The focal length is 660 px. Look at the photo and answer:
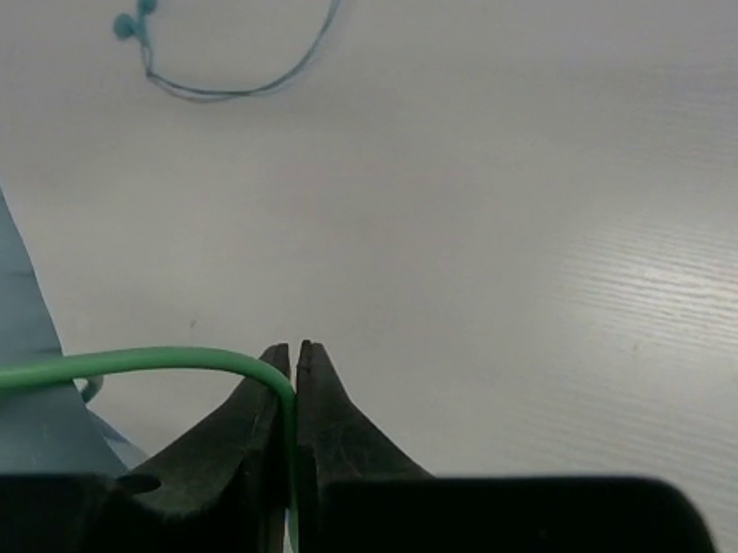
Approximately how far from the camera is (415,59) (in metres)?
0.408

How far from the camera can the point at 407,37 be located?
41.3 centimetres

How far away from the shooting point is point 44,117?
0.492 meters

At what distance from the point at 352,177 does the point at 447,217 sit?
0.065 meters

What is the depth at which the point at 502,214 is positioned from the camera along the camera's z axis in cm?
36.4

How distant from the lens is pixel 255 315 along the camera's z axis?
39.1 centimetres

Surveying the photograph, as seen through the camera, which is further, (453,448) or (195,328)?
(195,328)

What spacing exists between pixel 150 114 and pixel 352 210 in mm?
179

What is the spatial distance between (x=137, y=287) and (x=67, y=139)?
144mm

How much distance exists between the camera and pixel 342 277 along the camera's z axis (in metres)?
0.382

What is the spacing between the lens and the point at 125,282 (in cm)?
42.7

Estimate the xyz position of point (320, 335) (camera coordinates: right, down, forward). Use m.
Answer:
(-0.028, 0.034, 0.376)

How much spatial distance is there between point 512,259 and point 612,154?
76mm

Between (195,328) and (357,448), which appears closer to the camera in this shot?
(357,448)

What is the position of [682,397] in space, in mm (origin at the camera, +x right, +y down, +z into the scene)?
(145, 56, 315)

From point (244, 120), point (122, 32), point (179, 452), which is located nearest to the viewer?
point (179, 452)

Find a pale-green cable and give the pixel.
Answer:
(117, 358)

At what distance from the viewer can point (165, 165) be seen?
1.454 feet
